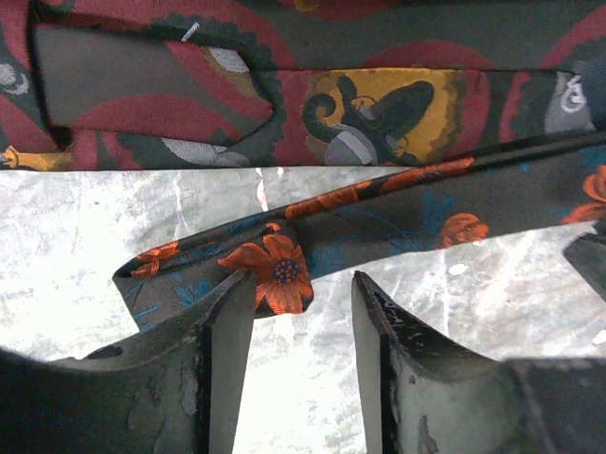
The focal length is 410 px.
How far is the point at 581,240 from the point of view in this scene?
0.417 feet

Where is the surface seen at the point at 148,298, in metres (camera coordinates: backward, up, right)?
(-0.159, -0.027, -0.059)

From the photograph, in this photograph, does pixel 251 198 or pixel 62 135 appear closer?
pixel 62 135

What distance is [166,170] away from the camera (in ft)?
0.523

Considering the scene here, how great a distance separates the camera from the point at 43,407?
0.129 ft

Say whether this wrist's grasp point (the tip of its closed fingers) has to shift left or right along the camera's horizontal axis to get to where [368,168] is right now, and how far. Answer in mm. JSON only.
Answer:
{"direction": "right", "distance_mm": 27}

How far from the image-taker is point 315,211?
6.46 inches

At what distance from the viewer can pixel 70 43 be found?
124mm

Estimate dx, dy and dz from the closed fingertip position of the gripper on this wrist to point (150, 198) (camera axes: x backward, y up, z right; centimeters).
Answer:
(-1.5, 3.0, -6.0)

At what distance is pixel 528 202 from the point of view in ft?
0.517

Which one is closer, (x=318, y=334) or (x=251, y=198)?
(x=251, y=198)

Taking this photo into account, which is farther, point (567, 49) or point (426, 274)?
point (426, 274)

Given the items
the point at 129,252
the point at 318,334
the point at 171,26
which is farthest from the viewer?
the point at 318,334

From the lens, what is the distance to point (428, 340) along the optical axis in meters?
0.083

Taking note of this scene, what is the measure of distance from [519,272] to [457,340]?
0.048 m

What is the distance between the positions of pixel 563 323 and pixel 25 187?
0.855 feet

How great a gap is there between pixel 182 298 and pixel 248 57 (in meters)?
0.091

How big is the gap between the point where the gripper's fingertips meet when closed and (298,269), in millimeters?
4

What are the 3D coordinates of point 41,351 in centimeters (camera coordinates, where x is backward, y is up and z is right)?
(-19.7, -5.9, -12.4)

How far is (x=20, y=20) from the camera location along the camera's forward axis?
0.392 feet

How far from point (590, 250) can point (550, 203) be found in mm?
38

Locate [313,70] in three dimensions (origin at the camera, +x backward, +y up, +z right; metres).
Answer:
(-0.141, 0.054, 0.004)

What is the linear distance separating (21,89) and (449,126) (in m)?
0.142

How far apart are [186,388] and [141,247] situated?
0.117 m

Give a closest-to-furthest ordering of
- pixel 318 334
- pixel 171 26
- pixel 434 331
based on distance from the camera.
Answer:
pixel 434 331 < pixel 171 26 < pixel 318 334

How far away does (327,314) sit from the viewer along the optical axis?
0.651 ft

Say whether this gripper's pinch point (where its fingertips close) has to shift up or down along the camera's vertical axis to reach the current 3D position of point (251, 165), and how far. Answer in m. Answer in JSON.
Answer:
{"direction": "up", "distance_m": 0.041}
